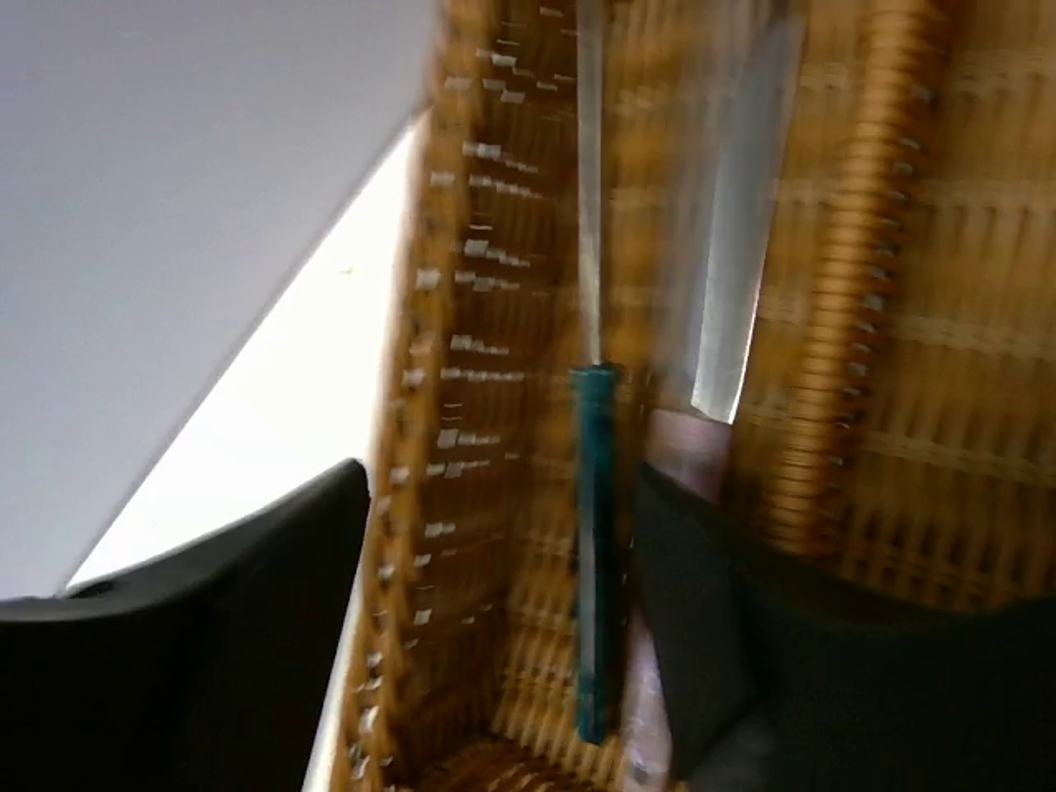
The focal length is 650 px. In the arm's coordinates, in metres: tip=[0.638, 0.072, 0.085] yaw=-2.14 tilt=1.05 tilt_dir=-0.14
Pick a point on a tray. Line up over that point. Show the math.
Tray: at (479, 330)
Where the gripper would land: (582, 469)
Error right in the image ≈ -0.023 m
Error up in the image ≈ 0.038 m
Image right, in the arm's axes = (cos(yaw), sin(yaw)) = (cos(-2.14), sin(-2.14)) = (-0.539, -0.842)
Image up, in the arm's axes = (-sin(yaw), cos(yaw)) = (0.842, -0.539)
Move = error right · image right + error up · image up = -0.023 · (-0.539, -0.842) + 0.038 · (0.842, -0.539) = (0.044, -0.001) m
Target = tip + move = (0.638, 0.072) + (0.044, -0.001) = (0.682, 0.071) m
Distance to move = √(0.044² + (-0.001)²) = 0.044 m
Lined up before the move (within 0.02 m)? 0.044 ≥ 0.02, so no
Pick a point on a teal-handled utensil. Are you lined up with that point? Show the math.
Teal-handled utensil: at (593, 546)
Where the gripper would land: (582, 469)
Error right in the image ≈ 0.002 m
Error up in the image ≈ -0.021 m
Image right, in the arm's axes = (cos(yaw), sin(yaw)) = (cos(-2.14), sin(-2.14)) = (-0.539, -0.842)
Image up, in the arm's axes = (-sin(yaw), cos(yaw)) = (0.842, -0.539)
Move = error right · image right + error up · image up = 0.002 · (-0.539, -0.842) + (-0.021) · (0.842, -0.539) = (-0.019, 0.010) m
Target = tip + move = (0.638, 0.072) + (-0.019, 0.010) = (0.619, 0.082) m
Distance to move = √((-0.019)² + 0.010²) = 0.021 m
Lined up (within 0.02 m)? 0.021 ≥ 0.02, so no
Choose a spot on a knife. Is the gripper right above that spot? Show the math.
Knife: at (743, 248)
Where the gripper would land: (582, 469)
Error right in the image ≈ 0.039 m
Error up in the image ≈ 0.059 m
Image right, in the arm's axes = (cos(yaw), sin(yaw)) = (cos(-2.14), sin(-2.14)) = (-0.539, -0.842)
Image up, in the arm's axes = (-sin(yaw), cos(yaw)) = (0.842, -0.539)
Move = error right · image right + error up · image up = 0.039 · (-0.539, -0.842) + 0.059 · (0.842, -0.539) = (0.029, -0.065) m
Target = tip + move = (0.638, 0.072) + (0.029, -0.065) = (0.667, 0.007) m
Distance to move = √(0.029² + (-0.065)²) = 0.071 m
Lined up (within 0.02 m)? 0.071 ≥ 0.02, so no
